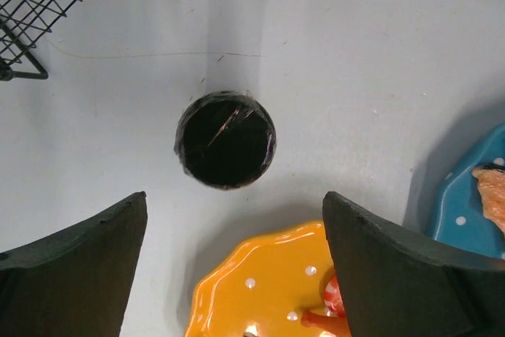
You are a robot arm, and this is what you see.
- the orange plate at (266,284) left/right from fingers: Right: 0.025 metres.
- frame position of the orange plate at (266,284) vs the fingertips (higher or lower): Lower.
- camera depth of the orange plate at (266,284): 0.249 metres.
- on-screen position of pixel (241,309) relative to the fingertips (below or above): Below.
